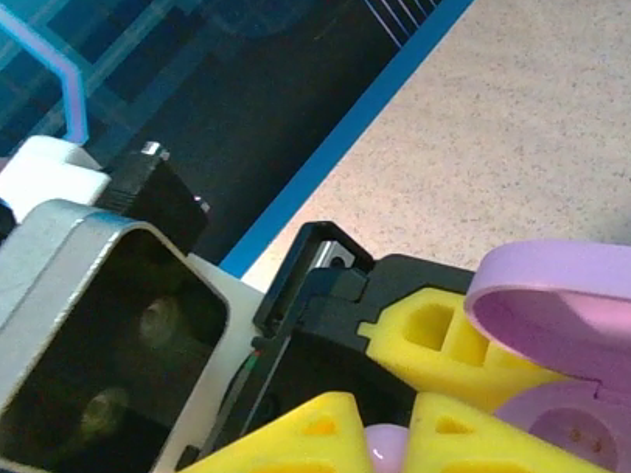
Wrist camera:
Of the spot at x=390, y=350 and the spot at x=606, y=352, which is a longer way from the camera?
The spot at x=390, y=350.
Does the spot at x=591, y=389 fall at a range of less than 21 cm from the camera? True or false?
True.
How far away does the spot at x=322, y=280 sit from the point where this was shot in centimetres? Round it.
16 cm.
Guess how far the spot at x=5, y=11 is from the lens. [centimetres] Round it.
56 cm.
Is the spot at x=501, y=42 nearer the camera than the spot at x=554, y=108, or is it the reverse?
The spot at x=554, y=108.
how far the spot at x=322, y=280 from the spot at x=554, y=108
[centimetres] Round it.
43 cm.
